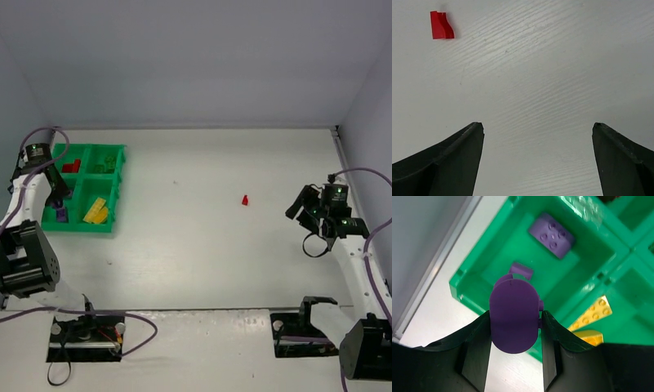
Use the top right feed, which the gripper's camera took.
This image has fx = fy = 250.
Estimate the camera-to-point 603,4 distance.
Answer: Around 9.0 in.
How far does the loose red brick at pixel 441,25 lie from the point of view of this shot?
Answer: 11.5 in from the camera.
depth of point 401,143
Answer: 14.7 in.
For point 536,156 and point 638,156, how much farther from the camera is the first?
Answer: My estimate is 7.8 in.
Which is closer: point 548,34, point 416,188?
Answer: Closer: point 416,188
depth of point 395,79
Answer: 14.0 in, roughly.
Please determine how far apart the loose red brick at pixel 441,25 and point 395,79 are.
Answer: It comes to 4.7 in.
